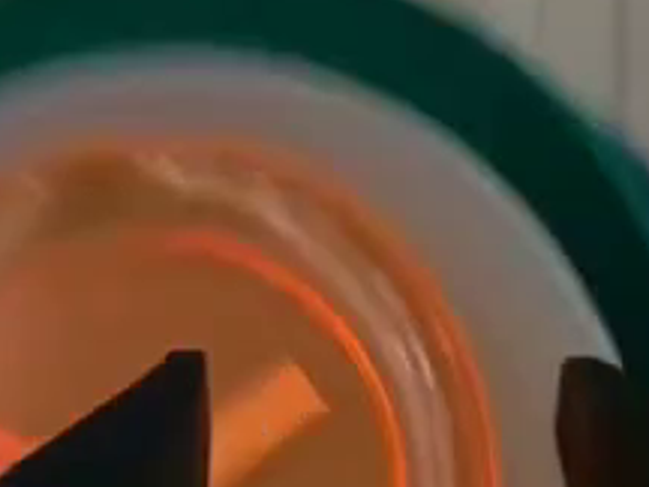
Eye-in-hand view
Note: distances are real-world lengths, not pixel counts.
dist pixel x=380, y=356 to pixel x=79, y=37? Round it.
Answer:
10 cm
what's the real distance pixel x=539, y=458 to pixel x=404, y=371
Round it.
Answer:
3 cm
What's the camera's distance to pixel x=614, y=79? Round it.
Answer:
24 cm
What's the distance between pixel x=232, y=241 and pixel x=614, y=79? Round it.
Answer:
11 cm
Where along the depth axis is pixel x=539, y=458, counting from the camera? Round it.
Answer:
15 cm
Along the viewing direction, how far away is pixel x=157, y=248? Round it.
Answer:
20 cm
